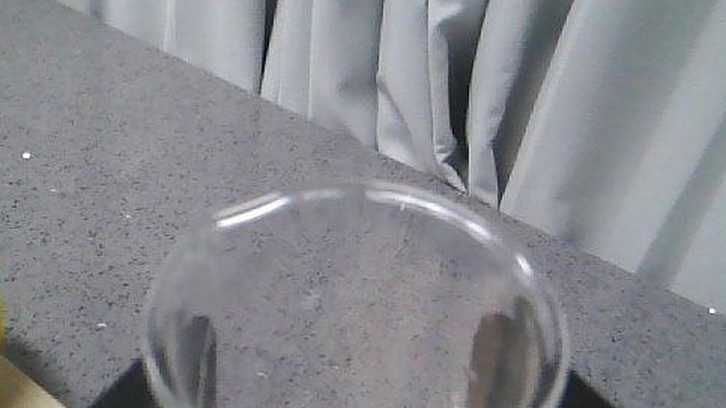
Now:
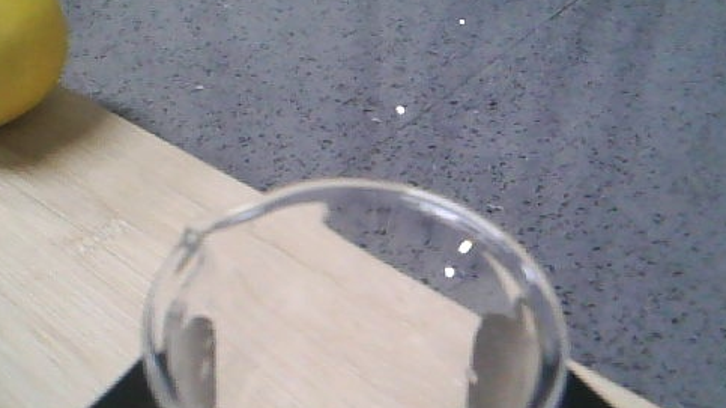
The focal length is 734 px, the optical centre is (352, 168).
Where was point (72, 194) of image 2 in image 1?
out of view
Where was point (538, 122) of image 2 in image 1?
hidden
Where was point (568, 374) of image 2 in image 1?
on the gripper
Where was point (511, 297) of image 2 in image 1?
moved
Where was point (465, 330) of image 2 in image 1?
moved
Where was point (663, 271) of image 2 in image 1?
out of view
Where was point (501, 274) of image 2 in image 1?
moved
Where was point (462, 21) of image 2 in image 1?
hidden
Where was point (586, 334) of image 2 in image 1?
out of view
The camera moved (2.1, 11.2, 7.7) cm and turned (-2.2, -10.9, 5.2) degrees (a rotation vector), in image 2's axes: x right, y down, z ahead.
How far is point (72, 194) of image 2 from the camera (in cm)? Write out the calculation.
Match in image 1: out of view, so can't triangulate
Estimated depth: about 23.7 cm
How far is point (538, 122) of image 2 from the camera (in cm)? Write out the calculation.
Match in image 1: hidden, so can't triangulate
Estimated depth: about 30.9 cm
